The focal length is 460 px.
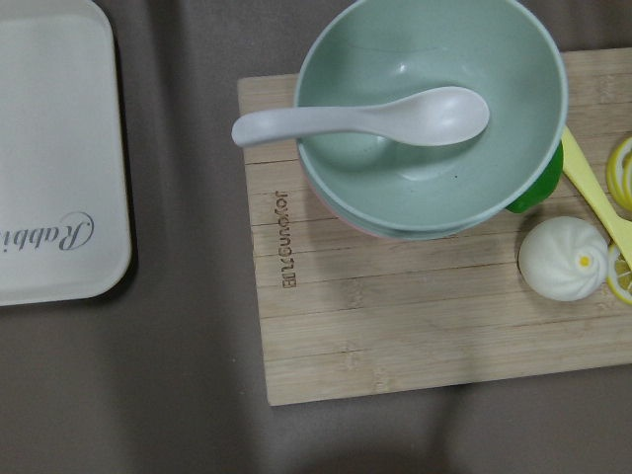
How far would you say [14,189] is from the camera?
1.100 feet

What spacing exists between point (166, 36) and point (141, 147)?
0.086m

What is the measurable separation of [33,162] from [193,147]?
4.63 inches

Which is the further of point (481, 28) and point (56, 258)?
point (56, 258)

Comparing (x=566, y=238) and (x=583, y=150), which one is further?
(x=583, y=150)

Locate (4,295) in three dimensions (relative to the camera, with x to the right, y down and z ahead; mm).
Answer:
(-228, 44, 332)

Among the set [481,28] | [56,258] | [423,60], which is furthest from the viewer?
[56,258]

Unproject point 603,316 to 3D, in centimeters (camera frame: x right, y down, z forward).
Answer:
(21.6, 6.1, 34.3)

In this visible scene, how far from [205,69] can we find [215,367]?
22.3 centimetres

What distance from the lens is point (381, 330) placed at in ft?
1.099

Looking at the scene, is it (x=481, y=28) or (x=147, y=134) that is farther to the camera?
(x=147, y=134)

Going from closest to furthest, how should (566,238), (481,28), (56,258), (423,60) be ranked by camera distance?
(481,28) → (423,60) → (566,238) → (56,258)

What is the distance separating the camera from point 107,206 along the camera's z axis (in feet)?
1.107

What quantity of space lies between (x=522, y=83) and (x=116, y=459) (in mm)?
370

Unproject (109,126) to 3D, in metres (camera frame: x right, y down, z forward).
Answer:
(-0.154, -0.081, 0.339)

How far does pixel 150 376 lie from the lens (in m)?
0.336

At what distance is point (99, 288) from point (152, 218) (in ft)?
0.207

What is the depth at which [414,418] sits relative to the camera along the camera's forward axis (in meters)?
0.343

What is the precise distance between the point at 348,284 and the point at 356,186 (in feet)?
0.311

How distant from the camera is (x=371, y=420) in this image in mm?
342

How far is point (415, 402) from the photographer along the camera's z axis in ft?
1.126

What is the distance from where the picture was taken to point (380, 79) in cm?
28.0

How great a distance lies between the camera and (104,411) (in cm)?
33.5
